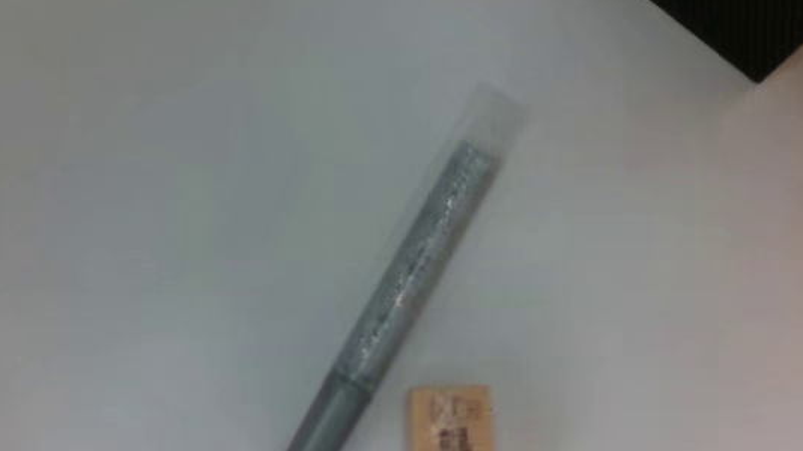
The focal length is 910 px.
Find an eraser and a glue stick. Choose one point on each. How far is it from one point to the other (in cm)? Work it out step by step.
Eraser: at (453, 450), depth ≈ 23.5 cm
Glue stick: at (402, 286), depth ≈ 26.3 cm
Offset across the image ≈ 4.2 cm
Depth offset = 26.3 − 23.5 = 2.8 cm
Straight-line distance = √(offset across the image² + depth offset²) = √(4.2² + 2.8²) = 5.0 cm
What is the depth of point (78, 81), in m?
0.28
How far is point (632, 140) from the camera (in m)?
0.28
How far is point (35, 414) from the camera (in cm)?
25.3
